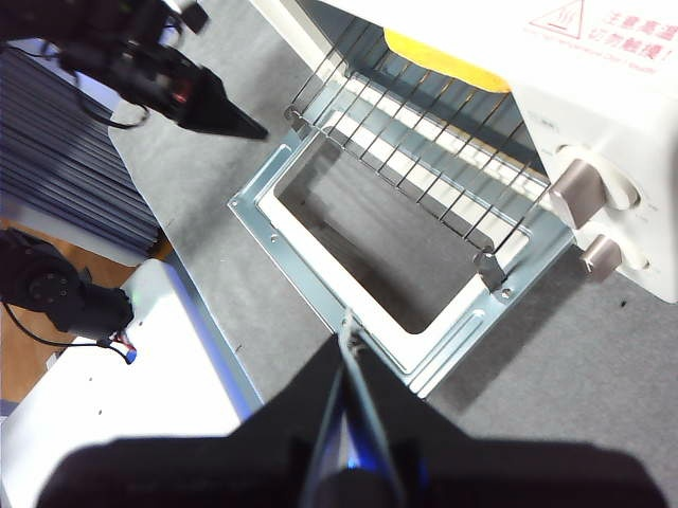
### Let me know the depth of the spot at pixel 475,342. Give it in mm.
339 millimetres

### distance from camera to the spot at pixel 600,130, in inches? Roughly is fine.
6 inches

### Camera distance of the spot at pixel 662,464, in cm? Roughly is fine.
27 centimetres

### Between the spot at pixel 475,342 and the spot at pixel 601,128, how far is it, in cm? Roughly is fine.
21 centimetres

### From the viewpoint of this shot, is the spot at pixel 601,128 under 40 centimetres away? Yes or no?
yes

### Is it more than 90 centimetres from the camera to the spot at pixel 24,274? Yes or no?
no

